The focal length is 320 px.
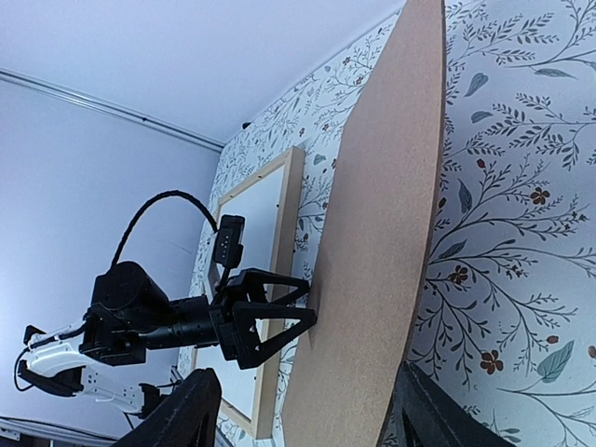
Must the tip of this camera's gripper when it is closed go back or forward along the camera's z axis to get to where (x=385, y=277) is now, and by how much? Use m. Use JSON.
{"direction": "forward", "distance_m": 0.046}

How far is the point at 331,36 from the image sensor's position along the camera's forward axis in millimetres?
499

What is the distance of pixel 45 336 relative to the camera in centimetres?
35.8

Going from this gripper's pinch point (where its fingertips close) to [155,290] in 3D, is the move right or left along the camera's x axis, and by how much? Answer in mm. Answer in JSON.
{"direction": "left", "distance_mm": 149}

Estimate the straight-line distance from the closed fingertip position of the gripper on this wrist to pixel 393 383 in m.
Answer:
0.031

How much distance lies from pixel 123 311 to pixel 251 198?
15.11 inches

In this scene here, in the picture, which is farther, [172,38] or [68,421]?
[68,421]

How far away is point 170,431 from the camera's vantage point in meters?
0.060

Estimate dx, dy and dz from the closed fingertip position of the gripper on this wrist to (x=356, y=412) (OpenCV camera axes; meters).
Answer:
(0.024, 0.034, 0.032)

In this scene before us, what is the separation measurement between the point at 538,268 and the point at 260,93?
683 mm

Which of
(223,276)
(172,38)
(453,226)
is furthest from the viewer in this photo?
(172,38)

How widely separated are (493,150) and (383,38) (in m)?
0.275

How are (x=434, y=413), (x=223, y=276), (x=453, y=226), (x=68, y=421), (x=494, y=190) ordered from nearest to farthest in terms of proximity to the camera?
(x=434, y=413), (x=494, y=190), (x=453, y=226), (x=223, y=276), (x=68, y=421)

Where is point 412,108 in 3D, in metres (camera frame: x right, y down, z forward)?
(0.056, -0.057, 0.145)

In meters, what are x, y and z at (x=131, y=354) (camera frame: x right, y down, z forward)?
(-0.195, 0.153, 0.310)

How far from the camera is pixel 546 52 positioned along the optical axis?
191 millimetres

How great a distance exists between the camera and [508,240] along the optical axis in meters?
0.202

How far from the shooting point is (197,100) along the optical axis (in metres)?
0.782

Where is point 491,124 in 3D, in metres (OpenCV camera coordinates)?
(0.168, -0.086, 0.235)

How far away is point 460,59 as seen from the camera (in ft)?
0.908

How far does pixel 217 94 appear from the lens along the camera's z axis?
74.0 cm

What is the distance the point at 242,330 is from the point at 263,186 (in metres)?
0.347

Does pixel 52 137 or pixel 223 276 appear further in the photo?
pixel 52 137

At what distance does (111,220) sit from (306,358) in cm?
78.2

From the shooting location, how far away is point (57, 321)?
2.259 feet

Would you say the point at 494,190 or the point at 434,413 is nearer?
the point at 434,413

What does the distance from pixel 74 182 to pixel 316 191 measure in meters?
0.761
